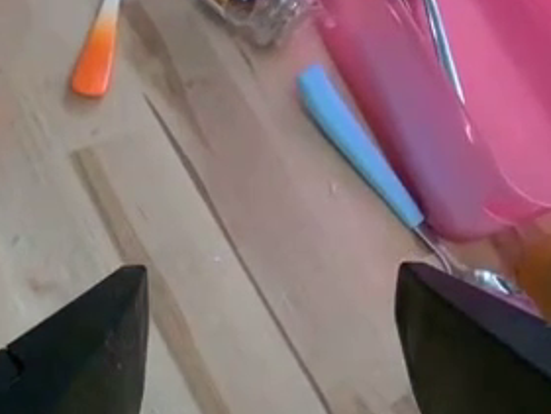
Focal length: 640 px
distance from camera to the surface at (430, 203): 29.1 cm
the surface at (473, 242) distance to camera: 28.9 cm
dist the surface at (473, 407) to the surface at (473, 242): 20.9 cm
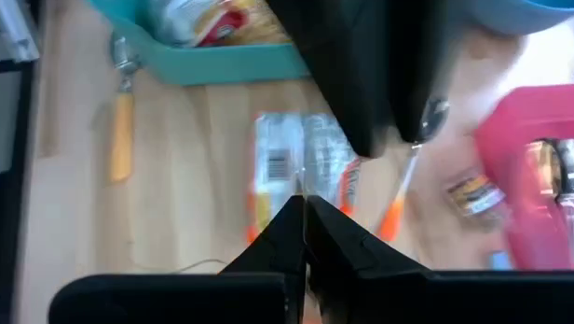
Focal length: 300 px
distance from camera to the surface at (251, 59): 30.1 cm
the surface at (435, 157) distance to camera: 33.2 cm
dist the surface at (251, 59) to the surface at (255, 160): 10.2 cm
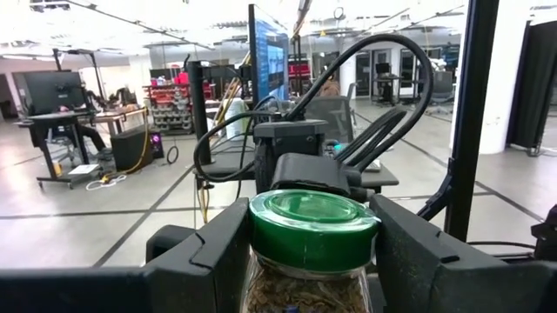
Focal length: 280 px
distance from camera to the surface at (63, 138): 408.6 cm
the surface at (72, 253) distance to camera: 244.9 cm
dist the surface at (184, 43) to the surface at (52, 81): 245.4 cm
